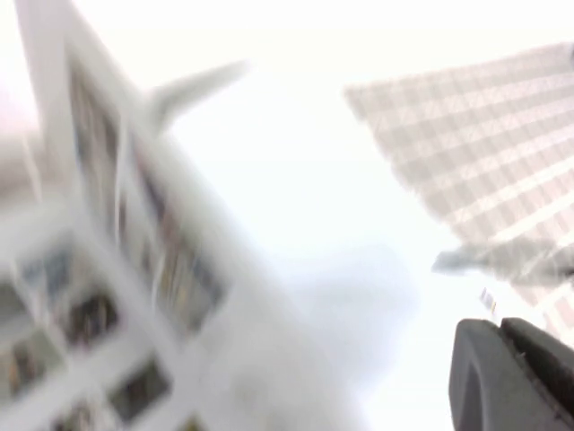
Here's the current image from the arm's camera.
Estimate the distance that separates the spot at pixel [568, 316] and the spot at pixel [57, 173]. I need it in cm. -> 53.2 centimetres.
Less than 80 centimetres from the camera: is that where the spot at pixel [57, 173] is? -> Yes.
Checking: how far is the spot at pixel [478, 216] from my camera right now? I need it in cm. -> 61.1 centimetres.
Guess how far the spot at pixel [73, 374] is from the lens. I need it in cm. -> 31.9 centimetres.
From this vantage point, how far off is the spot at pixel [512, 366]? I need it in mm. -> 89 millimetres.
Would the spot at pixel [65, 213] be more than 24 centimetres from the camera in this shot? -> Yes.
